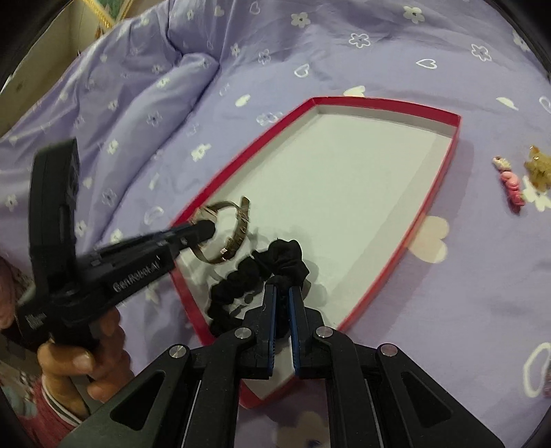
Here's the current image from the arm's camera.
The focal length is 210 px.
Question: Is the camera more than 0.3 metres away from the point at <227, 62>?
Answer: Yes.

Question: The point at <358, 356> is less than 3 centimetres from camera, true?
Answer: No.

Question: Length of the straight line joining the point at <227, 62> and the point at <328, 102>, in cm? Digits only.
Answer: 47.2

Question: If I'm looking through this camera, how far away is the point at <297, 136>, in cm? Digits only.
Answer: 26.1

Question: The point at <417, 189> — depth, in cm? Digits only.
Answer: 14.4

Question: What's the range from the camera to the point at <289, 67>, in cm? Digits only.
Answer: 34.7

